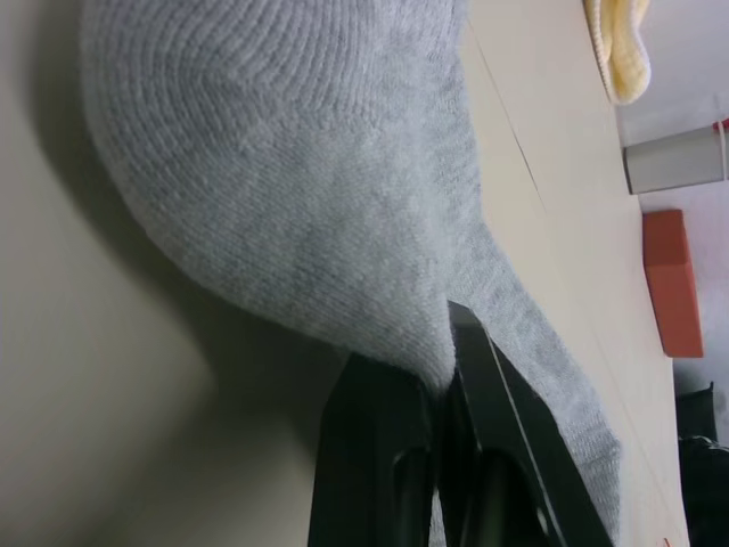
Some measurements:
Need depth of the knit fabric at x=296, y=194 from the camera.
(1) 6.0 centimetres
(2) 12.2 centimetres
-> 1
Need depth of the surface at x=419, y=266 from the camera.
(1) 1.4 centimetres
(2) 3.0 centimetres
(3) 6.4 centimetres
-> 3
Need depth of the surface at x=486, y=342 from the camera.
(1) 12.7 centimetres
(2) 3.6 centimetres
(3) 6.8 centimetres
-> 3
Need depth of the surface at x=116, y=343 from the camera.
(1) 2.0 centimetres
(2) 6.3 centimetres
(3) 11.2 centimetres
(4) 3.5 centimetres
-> 2
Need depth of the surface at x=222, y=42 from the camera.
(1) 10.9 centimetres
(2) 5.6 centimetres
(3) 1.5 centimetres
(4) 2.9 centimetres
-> 2
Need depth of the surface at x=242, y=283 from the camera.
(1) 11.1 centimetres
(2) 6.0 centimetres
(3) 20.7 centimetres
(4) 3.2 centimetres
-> 2
